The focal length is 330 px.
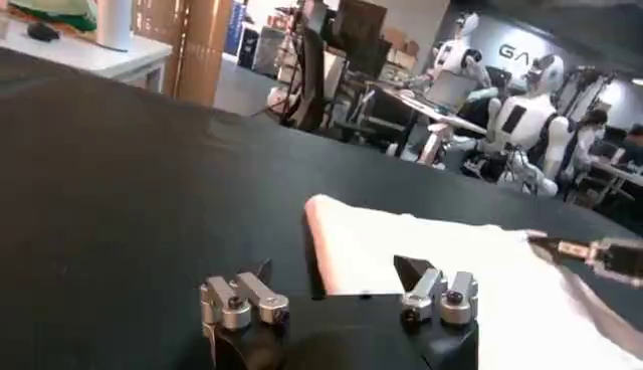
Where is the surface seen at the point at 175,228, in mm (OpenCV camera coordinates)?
(-119, 36, 273)

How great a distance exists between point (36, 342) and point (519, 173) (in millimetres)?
2021

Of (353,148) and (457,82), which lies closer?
(353,148)

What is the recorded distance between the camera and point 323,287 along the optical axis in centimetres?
26.2

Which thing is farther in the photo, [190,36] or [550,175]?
[190,36]

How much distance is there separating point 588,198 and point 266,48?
191.48 inches

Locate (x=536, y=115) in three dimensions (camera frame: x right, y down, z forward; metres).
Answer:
(1.218, -0.395, 1.849)

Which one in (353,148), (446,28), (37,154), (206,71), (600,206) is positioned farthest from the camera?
(446,28)

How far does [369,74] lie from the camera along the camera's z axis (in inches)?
99.71

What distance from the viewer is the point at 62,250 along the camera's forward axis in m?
0.22

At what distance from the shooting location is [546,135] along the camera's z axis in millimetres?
1809

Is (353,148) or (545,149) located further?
(545,149)

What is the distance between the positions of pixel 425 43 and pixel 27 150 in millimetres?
6234

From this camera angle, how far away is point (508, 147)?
1703 millimetres

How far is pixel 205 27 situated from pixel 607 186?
372.8cm

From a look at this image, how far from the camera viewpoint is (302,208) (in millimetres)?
368

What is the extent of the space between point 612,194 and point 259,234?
388.9 cm

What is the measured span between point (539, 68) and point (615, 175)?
205.1cm

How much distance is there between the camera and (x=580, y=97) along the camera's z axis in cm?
228.3

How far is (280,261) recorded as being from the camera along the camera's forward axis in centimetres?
27.3

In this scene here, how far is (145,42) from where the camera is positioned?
0.96 meters

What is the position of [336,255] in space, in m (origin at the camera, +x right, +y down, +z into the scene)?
(0.014, 0.058, 0.272)

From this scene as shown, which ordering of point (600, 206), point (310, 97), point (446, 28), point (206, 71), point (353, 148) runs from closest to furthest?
point (353, 148)
point (310, 97)
point (206, 71)
point (600, 206)
point (446, 28)
